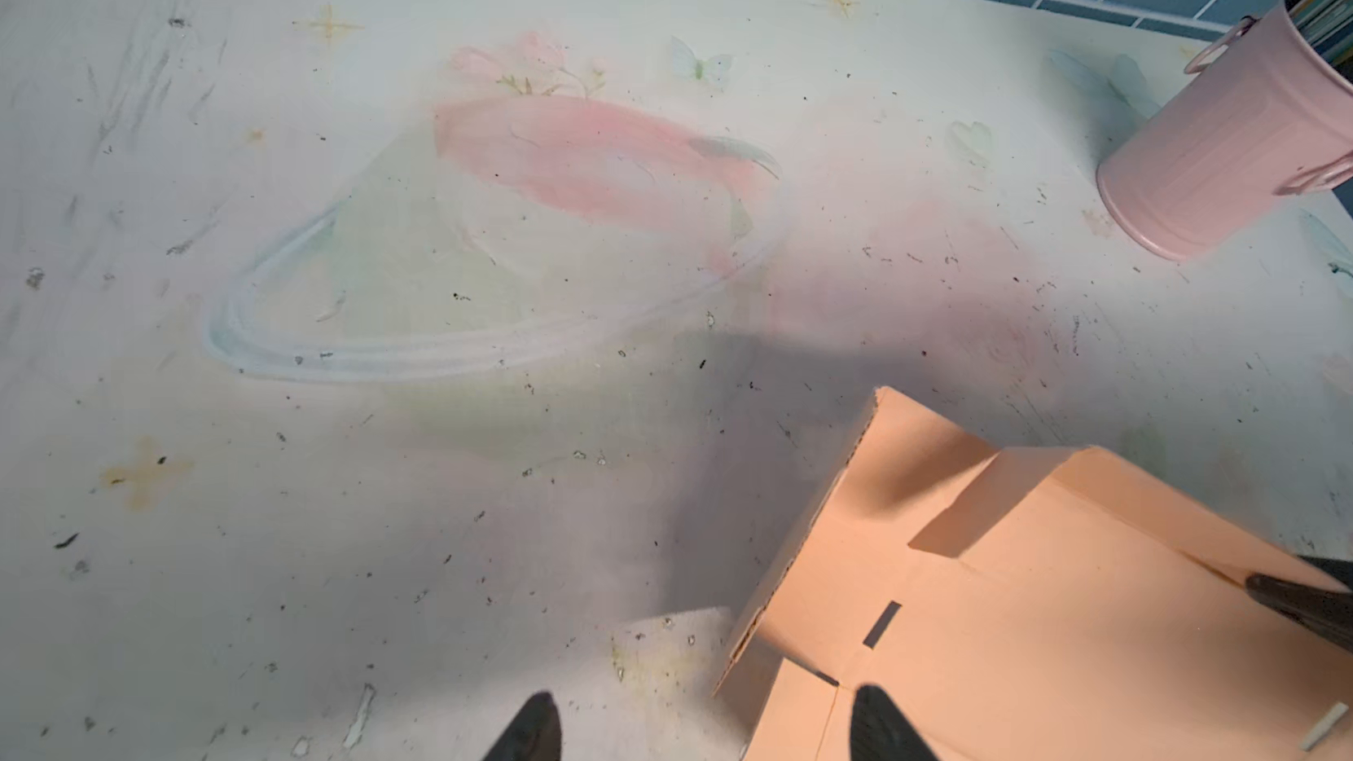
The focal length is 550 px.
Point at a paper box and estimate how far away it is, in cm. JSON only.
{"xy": [1019, 586], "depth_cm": 18.3}
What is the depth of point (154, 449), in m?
0.192
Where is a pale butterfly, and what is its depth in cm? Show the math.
Position in the image: (687, 67)
Opposite edges: (670, 55), (729, 74)
Span in pixels = √((729 − 670)² + (74 − 55)²) = 62 px
Real span ≈ 3.8 cm
Distance = focal length × real span ÷ span in pixels = 550 × 3.8 ÷ 62 = 33.7 cm
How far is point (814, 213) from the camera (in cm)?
31.8
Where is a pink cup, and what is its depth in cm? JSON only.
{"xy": [1269, 131], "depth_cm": 31.2}
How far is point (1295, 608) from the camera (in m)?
0.151
